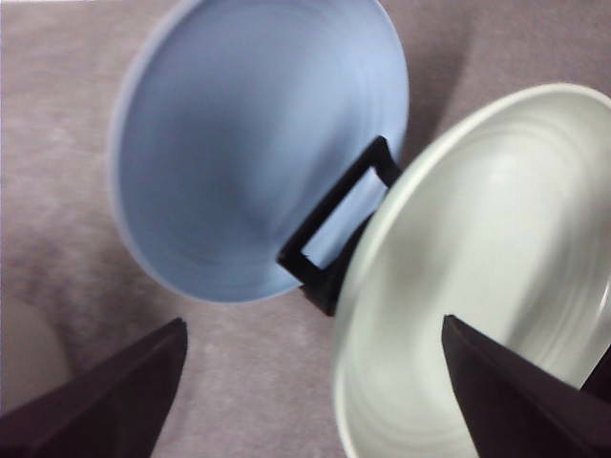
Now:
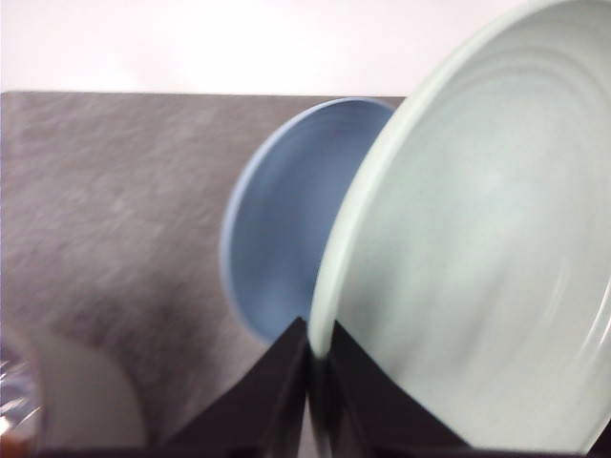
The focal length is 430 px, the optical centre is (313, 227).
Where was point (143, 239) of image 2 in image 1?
[84, 173]
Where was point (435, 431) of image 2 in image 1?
on the gripper
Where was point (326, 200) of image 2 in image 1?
[268, 114]
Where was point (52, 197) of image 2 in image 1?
out of view
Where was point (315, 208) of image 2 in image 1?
[253, 124]
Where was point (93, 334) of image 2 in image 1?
[28, 281]
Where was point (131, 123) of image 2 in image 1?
[74, 36]
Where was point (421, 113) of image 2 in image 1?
moved
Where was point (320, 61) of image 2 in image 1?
out of view
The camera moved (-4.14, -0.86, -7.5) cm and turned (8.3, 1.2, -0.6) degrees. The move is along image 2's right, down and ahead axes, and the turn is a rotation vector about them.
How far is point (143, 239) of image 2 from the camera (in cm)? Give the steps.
In image 1: (84, 173)
Lens distortion: small
Without the rotation = (84, 173) rotated by (-8.3, -1.2, 0.6) degrees = (74, 233)
Parallax in x = 74 - 143 = -69 px
Pixels from centre = 74 - 313 = -239 px
Depth = (focal length * move right - pixels from centre * move ahead) / parallax = (430 * (-4.14) - (-239) * (-7.5)) / (-69) = (-1780.2 - 1792.5) / (-69) = -3572.7 / (-69) = 51.8 cm
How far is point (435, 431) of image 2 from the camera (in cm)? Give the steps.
In image 1: it moves with the camera, so can't triangulate
Depth ≈ 7.1 cm
